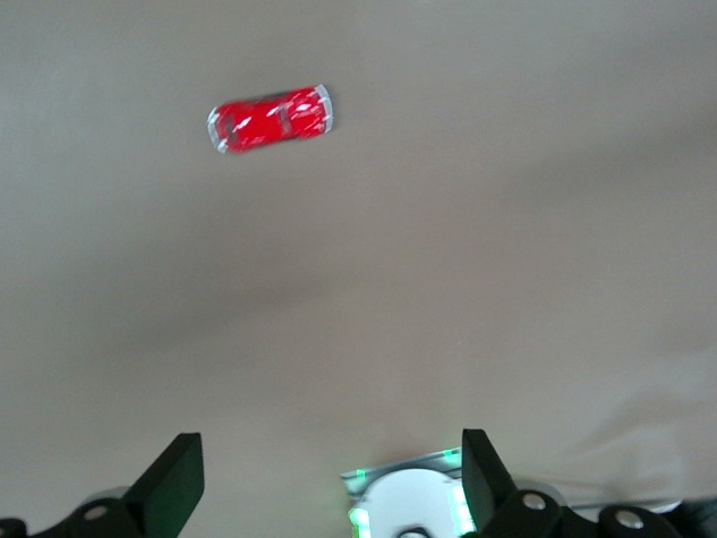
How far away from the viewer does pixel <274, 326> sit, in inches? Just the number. 21.3
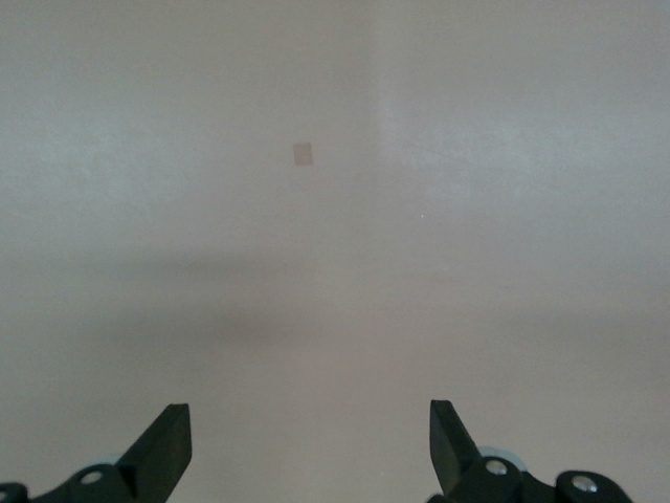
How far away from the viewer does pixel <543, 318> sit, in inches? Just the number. 22.0
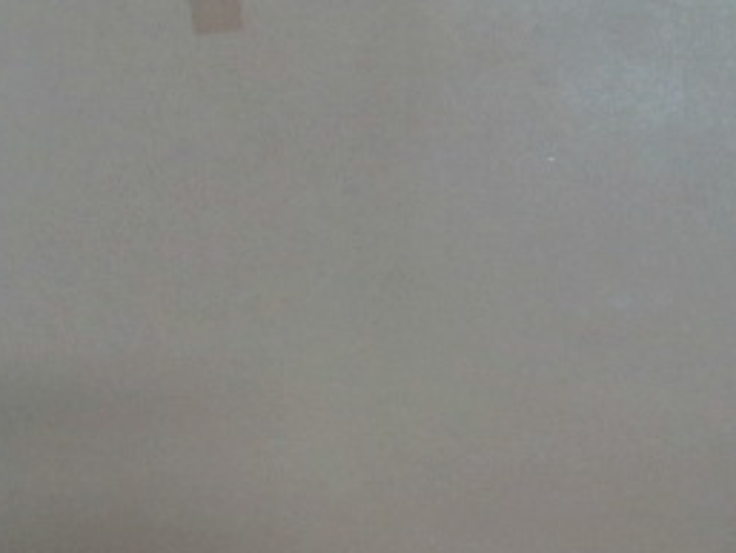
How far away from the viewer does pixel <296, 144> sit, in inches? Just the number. 21.4
